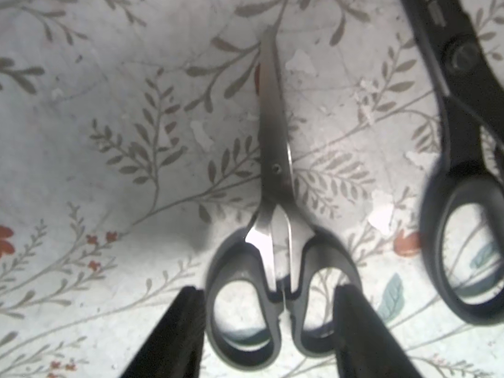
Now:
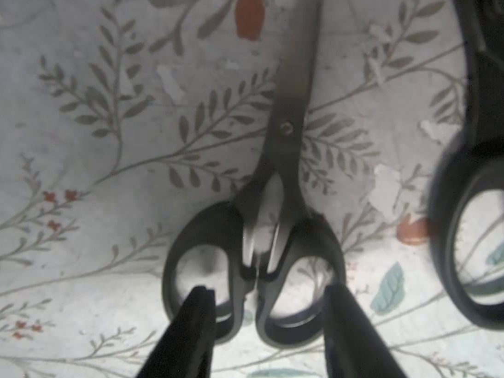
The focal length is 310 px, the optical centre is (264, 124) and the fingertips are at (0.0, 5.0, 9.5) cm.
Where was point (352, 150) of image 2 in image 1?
[352, 179]
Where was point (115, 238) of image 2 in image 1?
[149, 272]
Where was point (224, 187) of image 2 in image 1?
[245, 219]
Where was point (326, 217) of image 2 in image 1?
[334, 238]
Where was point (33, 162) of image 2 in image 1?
[79, 209]
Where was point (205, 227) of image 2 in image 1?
[229, 255]
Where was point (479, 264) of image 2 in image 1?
[465, 269]
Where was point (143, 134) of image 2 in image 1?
[177, 178]
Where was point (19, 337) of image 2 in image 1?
[53, 377]
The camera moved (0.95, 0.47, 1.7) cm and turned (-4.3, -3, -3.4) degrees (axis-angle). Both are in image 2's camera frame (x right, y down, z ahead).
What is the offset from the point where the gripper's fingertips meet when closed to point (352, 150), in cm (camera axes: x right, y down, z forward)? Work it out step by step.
Same point in image 1: (352, 179)
Lens distortion: small
With the camera's turn undone = (352, 179) rotated by (4.3, 3, 3.4) degrees = (366, 162)
Disparity in x = 366 - 352 = 14 px
Pixels from centre = 366 - 264 = 102 px
Depth = (focal length * move right - pixels from centre * move ahead) / disparity = (310 * 0.95 - 102 * 1.7) / 14 = (294.5 - 173.4) / 14 = 121.1 / 14 = 8.7 cm
Right of the camera = (x - centre x) * depth / focal length = (352 - 264) * 8.7 / 310 = 2.5 cm
Down from the camera = (y - centre y) * depth / focal length = (150 - 124) * 8.7 / 310 = 0.7 cm
From the fingertips = (right, down, depth) - fingertips = (2.5, 0.7, 8.7) - (0.0, 5.0, 9.5) = (2.5, -4.3, -0.8) cm
Between the fingers? no
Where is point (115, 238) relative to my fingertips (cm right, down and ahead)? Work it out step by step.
Same point in image 1: (149, 272)
Lens distortion: small
With the camera's turn undone = (149, 272) rotated by (4.3, 3, 3.4) degrees = (163, 236)
Disparity in x = 163 - 115 = 48 px
Pixels from centre = 163 - 264 = -101 px
Depth = (focal length * move right - pixels from centre * move ahead) / disparity = (310 * 0.95 - (-101) * 1.7) / 48 = (294.5 - (-171.7)) / 48 = 466.2 / 48 = 9.7 cm
Right of the camera ≈ -4.7 cm
Down from the camera ≈ 3.4 cm
From the fingertips = (right, down, depth) - fingertips = (-4.7, 3.4, 9.7) - (0.0, 5.0, 9.5) = (-4.7, -1.6, 0.2) cm
Between the fingers? maybe
